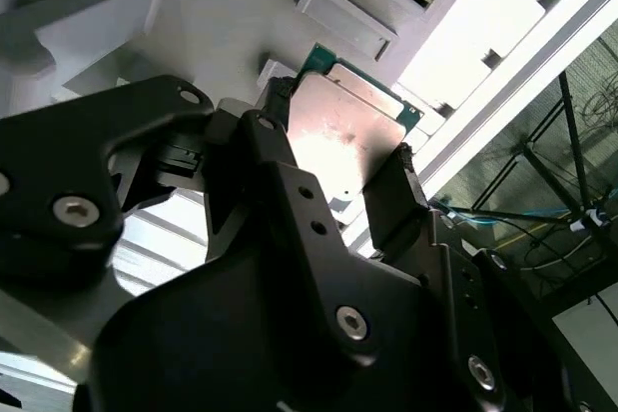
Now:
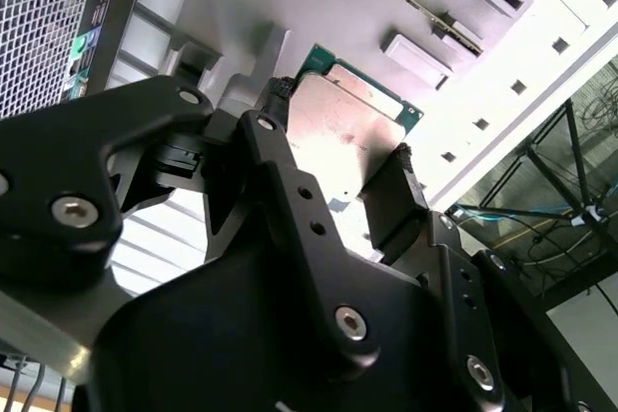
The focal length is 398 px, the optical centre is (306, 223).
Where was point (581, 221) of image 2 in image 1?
[581, 226]
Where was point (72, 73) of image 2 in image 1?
out of view
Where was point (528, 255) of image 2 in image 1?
[525, 260]
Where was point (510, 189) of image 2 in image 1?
[505, 190]
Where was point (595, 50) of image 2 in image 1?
[597, 5]
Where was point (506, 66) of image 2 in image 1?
[474, 29]
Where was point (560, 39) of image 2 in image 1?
out of view
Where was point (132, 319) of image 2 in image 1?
on the gripper
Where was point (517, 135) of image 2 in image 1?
[493, 125]
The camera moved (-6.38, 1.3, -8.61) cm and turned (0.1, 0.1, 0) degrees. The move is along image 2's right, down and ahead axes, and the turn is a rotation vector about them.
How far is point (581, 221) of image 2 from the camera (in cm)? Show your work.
Match in image 1: (581, 226)
Lens distortion: small
Corrected for the turn = (581, 226) rotated by (-0.1, -0.1, 0) degrees = (580, 227)
Parallax in y = 227 - 221 = 6 px, too small to triangulate
Depth ≈ 100.1 cm
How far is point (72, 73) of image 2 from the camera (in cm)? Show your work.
Match in image 1: out of view, so can't triangulate
Depth ≈ 28.0 cm
